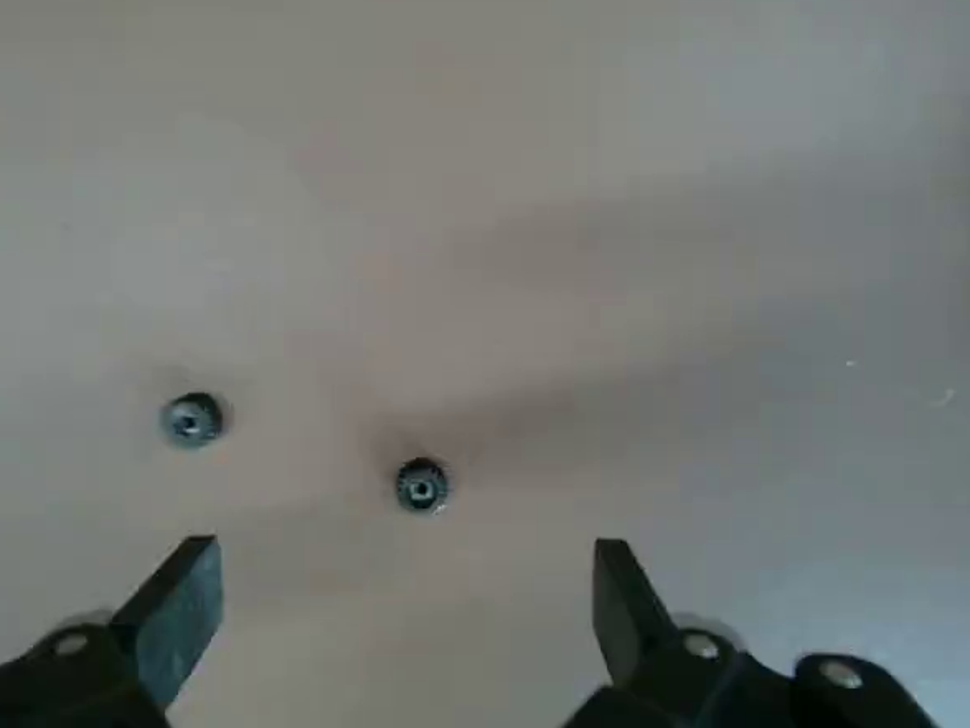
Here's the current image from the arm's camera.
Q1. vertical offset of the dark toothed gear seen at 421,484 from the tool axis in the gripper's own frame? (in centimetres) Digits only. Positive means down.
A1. 2.2

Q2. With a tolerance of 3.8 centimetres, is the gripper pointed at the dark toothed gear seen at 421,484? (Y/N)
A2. Y

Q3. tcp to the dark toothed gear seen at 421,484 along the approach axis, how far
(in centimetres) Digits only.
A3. 10.5

